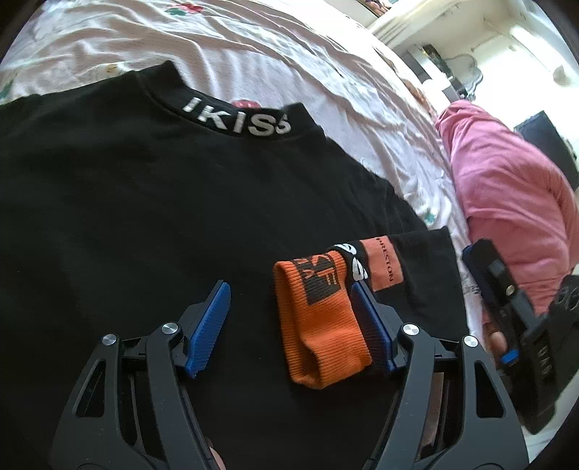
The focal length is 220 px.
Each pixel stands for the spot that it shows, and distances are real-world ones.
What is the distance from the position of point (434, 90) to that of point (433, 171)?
2145mm

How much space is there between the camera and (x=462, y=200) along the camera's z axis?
0.447m

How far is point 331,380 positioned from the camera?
0.362 ft

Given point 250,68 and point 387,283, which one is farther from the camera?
point 250,68

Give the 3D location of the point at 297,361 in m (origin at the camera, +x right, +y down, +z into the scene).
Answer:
(0.005, 0.078, 0.117)

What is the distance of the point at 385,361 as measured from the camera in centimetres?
6.4

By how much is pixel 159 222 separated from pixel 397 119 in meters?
0.444

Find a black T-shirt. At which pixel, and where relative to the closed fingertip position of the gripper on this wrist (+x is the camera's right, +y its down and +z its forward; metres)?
(152,203), offset (-0.075, -0.050, -0.024)

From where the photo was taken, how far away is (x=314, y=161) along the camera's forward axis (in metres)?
0.186

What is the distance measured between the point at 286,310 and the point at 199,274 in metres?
0.054

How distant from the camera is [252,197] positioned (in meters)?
0.139

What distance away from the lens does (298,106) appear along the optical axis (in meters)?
0.184

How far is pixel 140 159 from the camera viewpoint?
10.8cm

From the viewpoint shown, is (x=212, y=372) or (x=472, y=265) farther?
(x=472, y=265)

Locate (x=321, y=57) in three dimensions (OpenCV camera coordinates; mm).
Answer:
(56, -302, 299)

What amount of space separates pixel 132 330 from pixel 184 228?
0.062 m

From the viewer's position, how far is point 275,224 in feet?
0.462

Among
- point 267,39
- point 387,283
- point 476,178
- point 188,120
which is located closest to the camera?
point 188,120

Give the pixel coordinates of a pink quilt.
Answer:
[507, 188]
